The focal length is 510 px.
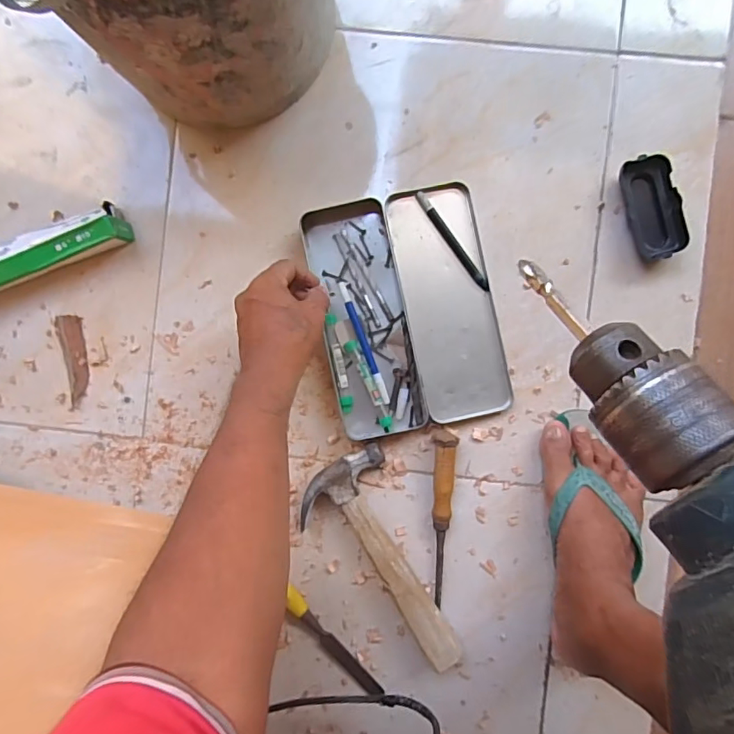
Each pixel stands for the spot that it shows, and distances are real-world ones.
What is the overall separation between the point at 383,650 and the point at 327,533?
150 mm

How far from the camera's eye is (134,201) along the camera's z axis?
0.610m

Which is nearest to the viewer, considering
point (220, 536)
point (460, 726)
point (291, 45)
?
point (220, 536)

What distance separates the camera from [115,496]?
60.7 centimetres

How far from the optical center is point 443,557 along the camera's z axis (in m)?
0.581

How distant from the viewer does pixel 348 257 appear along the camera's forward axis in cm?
58.6

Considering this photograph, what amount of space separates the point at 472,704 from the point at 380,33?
2.569 ft

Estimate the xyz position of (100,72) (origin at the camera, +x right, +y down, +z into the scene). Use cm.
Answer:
(-31.3, -34.7, 62.0)

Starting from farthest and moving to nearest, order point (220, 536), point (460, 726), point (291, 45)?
point (460, 726) > point (291, 45) > point (220, 536)

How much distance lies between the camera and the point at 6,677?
0.298 meters

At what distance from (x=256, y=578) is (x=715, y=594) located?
270 millimetres

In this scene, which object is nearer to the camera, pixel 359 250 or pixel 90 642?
pixel 90 642

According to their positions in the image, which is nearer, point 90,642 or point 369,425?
point 90,642

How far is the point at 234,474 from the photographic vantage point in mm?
362

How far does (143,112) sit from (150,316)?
23.8cm

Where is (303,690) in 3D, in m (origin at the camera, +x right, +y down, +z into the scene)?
(-0.073, 0.374, 0.589)

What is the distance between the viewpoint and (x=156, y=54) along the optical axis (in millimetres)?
457

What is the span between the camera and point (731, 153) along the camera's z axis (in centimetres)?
61.3

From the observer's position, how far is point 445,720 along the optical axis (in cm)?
58.2

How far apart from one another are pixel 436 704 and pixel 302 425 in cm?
36.0

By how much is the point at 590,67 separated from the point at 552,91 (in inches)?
2.02

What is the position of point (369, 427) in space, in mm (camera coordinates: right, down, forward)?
(4, 69, 584)
